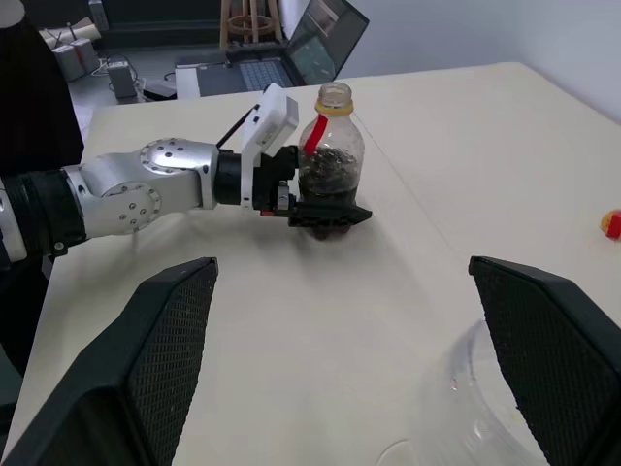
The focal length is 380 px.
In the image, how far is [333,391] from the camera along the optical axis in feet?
0.950

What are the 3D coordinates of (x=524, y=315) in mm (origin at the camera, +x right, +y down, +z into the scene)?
(45, 16, 79)

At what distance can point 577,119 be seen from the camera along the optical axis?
607 millimetres

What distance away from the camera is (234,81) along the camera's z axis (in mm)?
1009

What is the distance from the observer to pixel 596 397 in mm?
60

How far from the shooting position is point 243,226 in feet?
1.355

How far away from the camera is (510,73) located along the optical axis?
72.4cm

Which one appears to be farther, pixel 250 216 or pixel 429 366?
pixel 250 216

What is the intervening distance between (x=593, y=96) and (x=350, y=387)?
0.653 m

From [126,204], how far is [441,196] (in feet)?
1.119

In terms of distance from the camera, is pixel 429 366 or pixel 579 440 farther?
pixel 429 366

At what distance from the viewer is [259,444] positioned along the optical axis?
263 millimetres

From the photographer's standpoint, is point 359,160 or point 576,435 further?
point 359,160

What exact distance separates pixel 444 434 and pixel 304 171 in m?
0.245

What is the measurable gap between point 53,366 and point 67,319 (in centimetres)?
4.3

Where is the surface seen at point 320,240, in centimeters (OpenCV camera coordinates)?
(1.5, 0.5, 40.1)

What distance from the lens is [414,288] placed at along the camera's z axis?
1.180 feet
